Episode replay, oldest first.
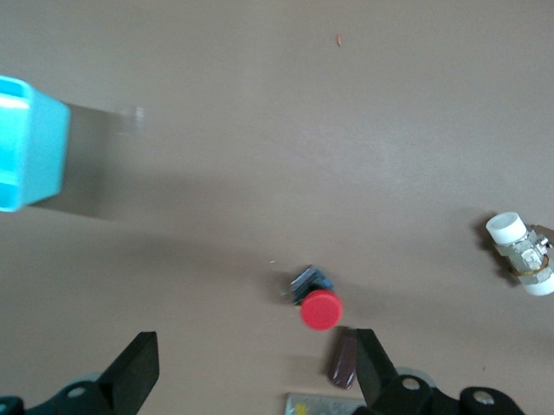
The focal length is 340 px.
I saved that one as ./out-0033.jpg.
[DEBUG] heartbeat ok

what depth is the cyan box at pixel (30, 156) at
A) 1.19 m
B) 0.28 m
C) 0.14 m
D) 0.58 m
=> B)
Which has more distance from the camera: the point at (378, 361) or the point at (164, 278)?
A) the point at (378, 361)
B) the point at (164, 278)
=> B)
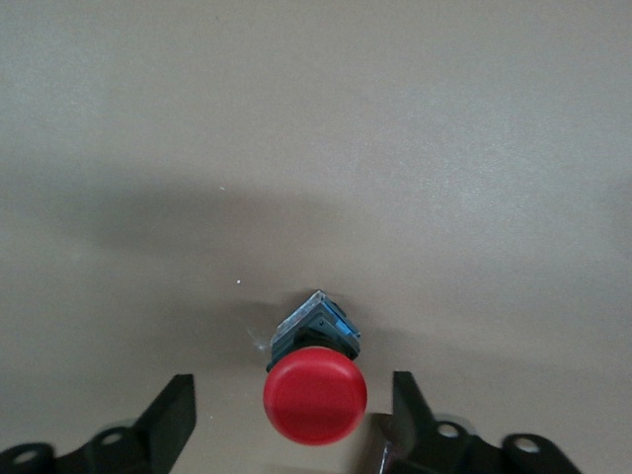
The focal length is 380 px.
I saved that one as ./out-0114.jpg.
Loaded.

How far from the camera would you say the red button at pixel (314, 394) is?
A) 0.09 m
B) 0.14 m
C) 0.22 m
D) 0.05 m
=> B)
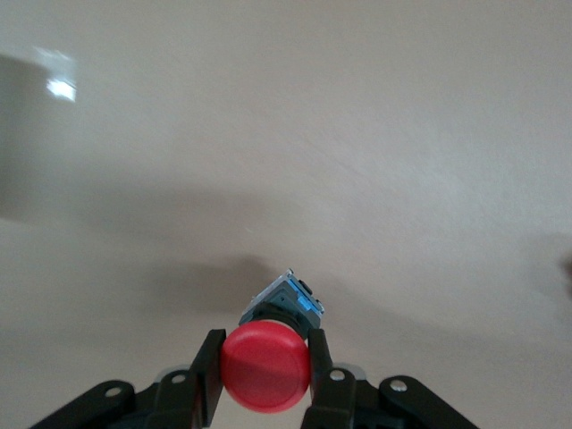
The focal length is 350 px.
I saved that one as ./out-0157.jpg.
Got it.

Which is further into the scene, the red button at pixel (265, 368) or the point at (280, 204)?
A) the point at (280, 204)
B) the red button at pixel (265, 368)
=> A)
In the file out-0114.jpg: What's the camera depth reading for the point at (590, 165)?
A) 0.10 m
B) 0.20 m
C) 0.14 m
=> B)
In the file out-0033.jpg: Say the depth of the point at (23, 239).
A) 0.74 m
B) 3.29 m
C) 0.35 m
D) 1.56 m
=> C)
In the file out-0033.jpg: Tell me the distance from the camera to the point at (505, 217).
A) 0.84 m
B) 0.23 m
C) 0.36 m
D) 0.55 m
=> C)
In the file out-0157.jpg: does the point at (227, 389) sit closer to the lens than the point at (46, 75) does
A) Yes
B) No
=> A)
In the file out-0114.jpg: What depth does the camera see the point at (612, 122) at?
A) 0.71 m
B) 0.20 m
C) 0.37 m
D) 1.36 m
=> B)
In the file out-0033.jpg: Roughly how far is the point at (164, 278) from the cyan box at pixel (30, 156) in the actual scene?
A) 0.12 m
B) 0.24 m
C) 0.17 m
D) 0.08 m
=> C)
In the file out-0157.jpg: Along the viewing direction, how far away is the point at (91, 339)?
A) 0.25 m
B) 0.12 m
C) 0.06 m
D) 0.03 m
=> A)
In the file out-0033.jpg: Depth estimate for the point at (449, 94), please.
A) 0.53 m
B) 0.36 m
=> B)
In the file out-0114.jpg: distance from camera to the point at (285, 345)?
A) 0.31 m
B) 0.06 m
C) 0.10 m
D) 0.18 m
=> D)
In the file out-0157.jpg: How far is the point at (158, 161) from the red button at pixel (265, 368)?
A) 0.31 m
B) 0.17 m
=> B)
